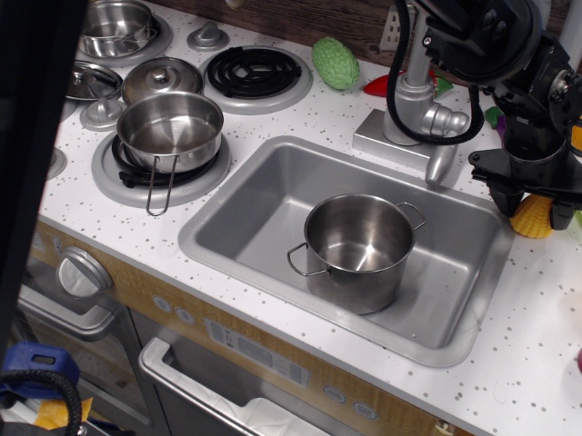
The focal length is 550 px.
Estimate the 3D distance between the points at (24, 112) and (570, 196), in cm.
39.5
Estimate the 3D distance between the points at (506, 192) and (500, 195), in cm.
0.7
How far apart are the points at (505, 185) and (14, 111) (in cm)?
39.3
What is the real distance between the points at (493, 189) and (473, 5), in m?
0.239
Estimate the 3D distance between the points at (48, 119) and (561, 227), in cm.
42.0
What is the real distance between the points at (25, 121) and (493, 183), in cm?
38.6
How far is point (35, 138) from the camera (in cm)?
13.7
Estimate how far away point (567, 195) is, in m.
0.417
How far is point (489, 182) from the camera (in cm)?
44.7
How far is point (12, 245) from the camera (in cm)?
14.9
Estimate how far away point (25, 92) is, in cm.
12.9
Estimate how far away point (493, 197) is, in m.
0.458
